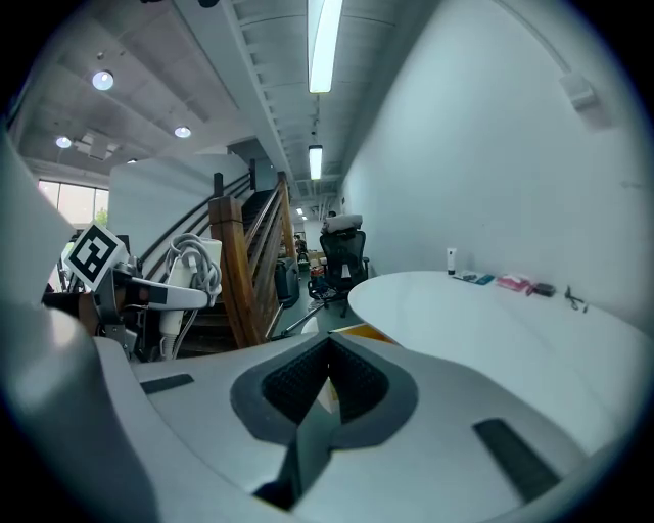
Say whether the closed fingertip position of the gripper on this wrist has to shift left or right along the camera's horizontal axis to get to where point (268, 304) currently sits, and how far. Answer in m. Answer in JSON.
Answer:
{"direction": "left", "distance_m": 0.651}

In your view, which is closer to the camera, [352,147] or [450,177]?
[450,177]

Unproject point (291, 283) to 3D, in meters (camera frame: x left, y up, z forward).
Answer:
(0.562, -0.381, 2.300)

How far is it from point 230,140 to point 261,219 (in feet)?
15.236

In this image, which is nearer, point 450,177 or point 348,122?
point 450,177

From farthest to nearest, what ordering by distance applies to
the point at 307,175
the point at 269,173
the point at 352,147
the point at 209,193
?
the point at 269,173 → the point at 307,175 → the point at 209,193 → the point at 352,147

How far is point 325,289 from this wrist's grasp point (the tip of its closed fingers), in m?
2.481

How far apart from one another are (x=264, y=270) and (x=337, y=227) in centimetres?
88.6

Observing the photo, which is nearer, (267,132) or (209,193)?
(267,132)

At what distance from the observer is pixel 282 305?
2.082 m

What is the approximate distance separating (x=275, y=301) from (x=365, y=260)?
1259 millimetres

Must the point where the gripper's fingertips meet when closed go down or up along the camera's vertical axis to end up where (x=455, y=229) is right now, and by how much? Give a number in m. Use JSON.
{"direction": "up", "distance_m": 0.202}

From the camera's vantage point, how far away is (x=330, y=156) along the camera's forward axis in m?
2.601

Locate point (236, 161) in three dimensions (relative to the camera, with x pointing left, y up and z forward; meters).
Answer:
(2.458, 2.582, 3.378)

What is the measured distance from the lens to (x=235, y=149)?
3.938 meters

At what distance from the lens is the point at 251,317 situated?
87.6 cm

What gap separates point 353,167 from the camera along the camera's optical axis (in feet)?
7.250

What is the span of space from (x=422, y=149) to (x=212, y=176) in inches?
136.25

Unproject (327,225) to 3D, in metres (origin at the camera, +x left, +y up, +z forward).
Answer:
(0.012, 0.332, 1.519)

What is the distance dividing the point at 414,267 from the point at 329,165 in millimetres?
2824

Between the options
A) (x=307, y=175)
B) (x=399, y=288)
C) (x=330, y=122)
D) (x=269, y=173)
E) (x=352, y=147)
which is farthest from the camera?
(x=269, y=173)

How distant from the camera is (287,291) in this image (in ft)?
7.026

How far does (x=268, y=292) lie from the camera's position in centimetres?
163.4

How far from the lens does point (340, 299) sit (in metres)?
2.220

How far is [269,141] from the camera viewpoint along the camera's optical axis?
1665 mm

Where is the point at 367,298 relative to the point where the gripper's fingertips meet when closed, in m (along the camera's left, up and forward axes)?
(-0.137, -0.083, 0.397)

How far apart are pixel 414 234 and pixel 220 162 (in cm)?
392.4
